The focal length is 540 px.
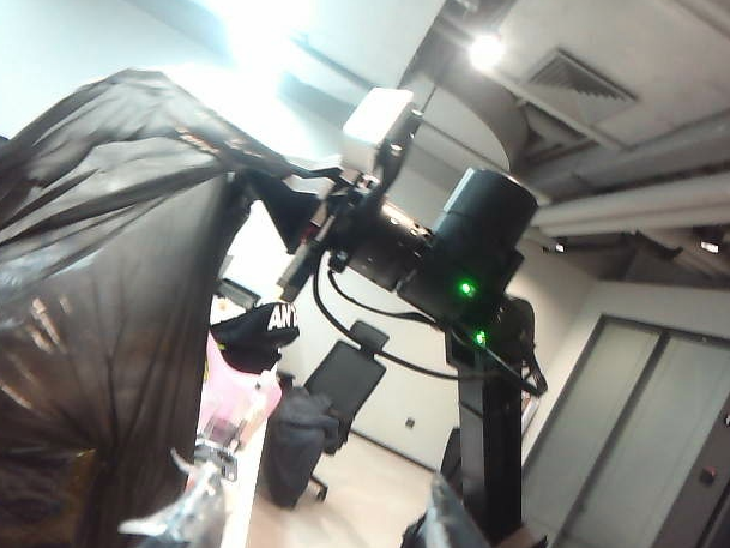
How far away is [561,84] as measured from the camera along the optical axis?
3429 millimetres

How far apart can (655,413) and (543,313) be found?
1487 millimetres

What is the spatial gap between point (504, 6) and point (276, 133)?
2311 mm

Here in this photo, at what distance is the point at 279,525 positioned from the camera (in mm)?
2775

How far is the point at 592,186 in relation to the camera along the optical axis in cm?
419.1

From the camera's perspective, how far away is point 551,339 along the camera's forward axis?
5297mm

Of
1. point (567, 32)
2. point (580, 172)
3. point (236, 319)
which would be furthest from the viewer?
point (580, 172)

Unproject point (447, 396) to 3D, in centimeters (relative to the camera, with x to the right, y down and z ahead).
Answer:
(79.2, 117.2, 518.7)

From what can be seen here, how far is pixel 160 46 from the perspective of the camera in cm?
449.8

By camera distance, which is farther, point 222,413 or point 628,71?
point 628,71

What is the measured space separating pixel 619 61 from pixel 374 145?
126.34 inches

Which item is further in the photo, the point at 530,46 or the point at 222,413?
the point at 530,46

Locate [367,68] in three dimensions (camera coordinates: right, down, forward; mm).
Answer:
(18, -1434, 3821)

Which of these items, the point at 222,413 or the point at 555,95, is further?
the point at 555,95

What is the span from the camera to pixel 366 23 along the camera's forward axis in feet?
10.71

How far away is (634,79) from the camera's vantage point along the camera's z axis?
3.06 meters

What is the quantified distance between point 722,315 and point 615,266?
58.86 inches

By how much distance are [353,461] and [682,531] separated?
2.34m

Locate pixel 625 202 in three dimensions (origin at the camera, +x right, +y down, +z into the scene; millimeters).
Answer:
(1649, -456, 3432)

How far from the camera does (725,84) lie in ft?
9.04

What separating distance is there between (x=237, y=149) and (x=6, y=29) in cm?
498.1

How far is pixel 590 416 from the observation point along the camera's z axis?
15.095ft

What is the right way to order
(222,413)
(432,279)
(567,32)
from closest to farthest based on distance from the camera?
1. (432,279)
2. (222,413)
3. (567,32)
